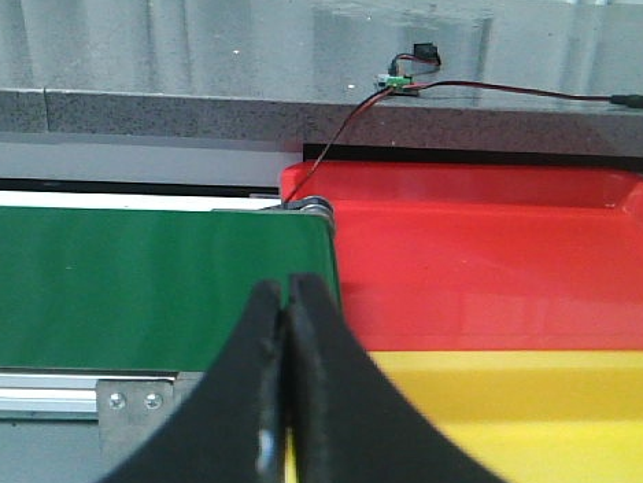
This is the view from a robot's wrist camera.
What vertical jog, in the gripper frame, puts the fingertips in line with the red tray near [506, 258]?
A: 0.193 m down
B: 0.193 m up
A
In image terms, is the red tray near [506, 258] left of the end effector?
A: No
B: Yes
A
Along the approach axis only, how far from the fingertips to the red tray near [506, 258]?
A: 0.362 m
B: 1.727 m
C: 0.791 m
A
